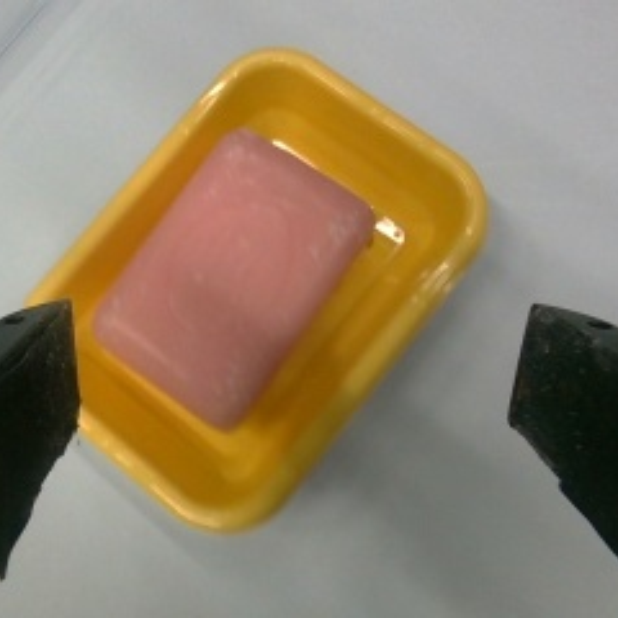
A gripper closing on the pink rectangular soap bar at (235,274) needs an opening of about 49 millimeters.
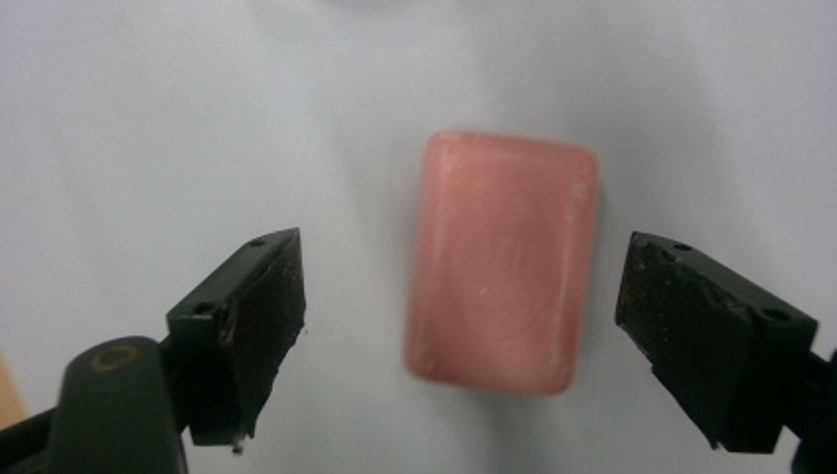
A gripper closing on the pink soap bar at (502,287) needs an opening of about 51 millimeters.
